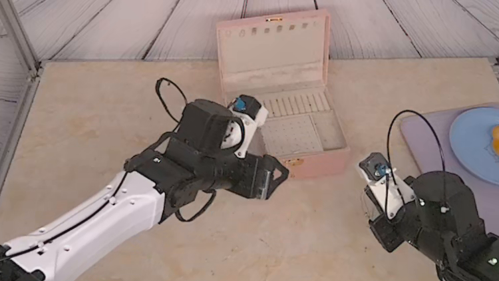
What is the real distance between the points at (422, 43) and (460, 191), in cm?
71.1
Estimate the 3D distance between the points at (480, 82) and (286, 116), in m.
0.514
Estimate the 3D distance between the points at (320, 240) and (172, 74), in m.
0.532
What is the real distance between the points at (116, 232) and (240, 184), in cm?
24.9
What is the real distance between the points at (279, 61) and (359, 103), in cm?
25.1
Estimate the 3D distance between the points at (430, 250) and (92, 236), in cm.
42.2
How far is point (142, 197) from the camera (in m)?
0.568
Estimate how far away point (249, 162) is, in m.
0.737
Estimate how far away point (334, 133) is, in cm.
102.4
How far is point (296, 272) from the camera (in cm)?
89.9
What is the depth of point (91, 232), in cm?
51.3
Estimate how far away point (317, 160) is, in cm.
98.6
